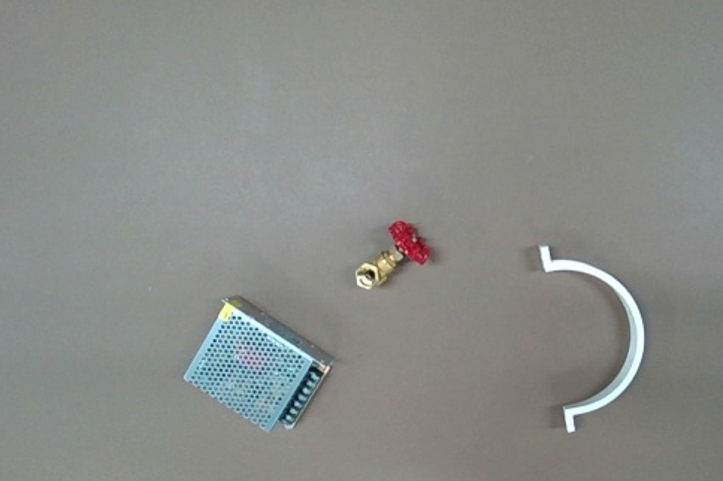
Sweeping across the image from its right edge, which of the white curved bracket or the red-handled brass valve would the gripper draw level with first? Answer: The white curved bracket
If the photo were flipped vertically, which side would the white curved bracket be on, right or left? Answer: Right
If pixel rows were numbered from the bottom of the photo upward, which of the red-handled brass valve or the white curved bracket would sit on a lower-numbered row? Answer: The white curved bracket
